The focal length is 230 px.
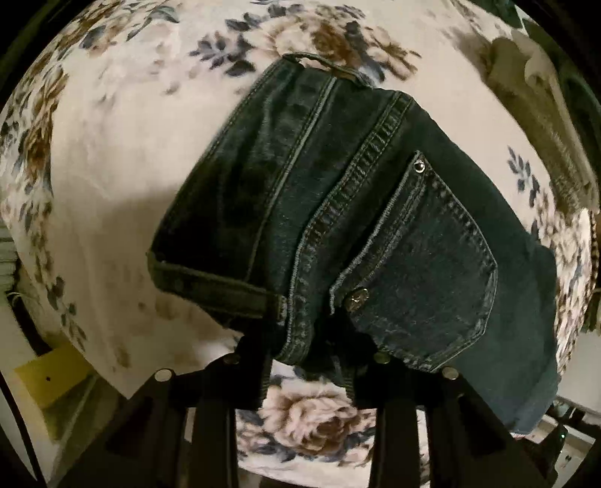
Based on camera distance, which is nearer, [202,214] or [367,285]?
[202,214]

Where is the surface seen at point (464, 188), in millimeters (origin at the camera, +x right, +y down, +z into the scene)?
(107, -44, 121)

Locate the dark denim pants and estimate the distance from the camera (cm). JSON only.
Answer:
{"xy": [375, 225], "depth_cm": 11.4}

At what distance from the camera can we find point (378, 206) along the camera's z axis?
0.11m

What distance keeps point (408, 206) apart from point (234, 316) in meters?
0.11

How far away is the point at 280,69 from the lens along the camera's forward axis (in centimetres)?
10.1

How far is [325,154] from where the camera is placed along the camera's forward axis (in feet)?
0.35

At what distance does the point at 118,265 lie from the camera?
0.342 feet

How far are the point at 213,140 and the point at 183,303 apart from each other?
0.294 ft

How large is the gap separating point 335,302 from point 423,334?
0.07 metres

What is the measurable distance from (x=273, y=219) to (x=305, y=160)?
0.03m

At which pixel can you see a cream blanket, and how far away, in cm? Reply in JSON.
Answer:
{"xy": [123, 158], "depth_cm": 9.4}

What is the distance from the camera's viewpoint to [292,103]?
0.10 meters

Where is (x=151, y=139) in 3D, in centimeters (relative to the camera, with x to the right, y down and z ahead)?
(-8.5, -6.4, 9.6)

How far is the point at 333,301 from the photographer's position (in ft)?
0.38

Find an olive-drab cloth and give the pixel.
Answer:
[544,124]

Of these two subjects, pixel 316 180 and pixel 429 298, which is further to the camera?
pixel 429 298

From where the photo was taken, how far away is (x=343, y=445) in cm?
14.1

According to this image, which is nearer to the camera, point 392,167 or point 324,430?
point 392,167

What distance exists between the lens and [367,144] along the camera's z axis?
4.22 inches
